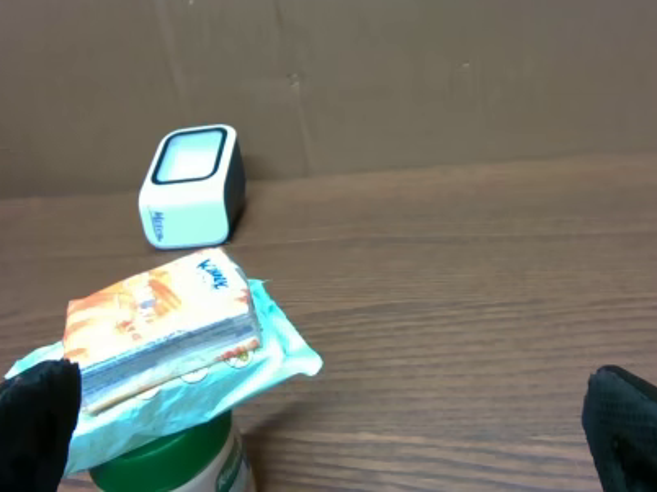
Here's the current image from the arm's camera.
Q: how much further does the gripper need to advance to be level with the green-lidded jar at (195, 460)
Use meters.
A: Approx. 0.08 m.
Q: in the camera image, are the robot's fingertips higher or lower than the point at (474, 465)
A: In the camera image, the robot's fingertips appear higher than the point at (474, 465).
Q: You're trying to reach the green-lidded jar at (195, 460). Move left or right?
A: Left, as far as I can tell.
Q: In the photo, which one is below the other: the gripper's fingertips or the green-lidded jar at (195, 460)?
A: In the photo, the green-lidded jar at (195, 460) is below the gripper's fingertips.
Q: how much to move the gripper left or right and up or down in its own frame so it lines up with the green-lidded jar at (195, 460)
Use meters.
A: Shift 0.06 m left and 0.12 m down.
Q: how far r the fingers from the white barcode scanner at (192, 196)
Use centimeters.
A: It measures 44 cm.
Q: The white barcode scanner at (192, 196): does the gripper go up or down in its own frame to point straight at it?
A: Go down.
